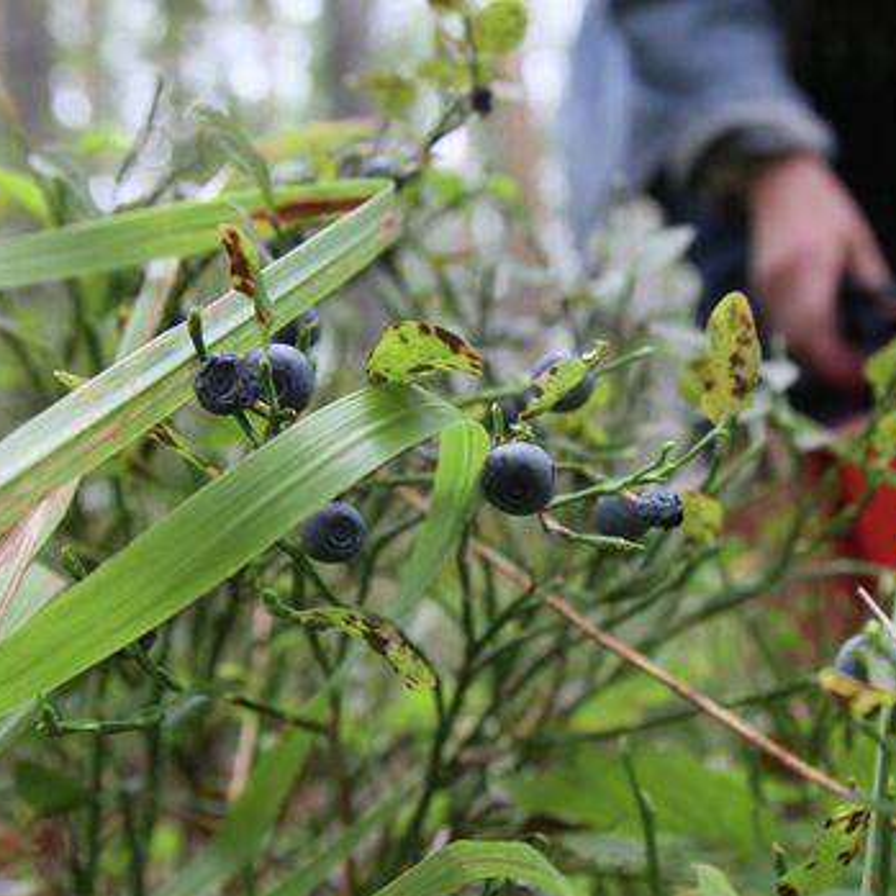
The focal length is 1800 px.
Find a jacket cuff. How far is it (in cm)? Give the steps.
Location: (743, 142)
Endpoints: (661, 165), (820, 119)
Apparent size = sqrt((820 - 661)^2 + (165 - 119)^2) = 166 px
True size: about 10.3 cm
Depth = focal length * true size / apparent size = 1800 * 10.3 / 166 = 111.7 cm
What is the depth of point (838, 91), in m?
1.407
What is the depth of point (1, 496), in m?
0.414
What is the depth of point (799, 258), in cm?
102.8
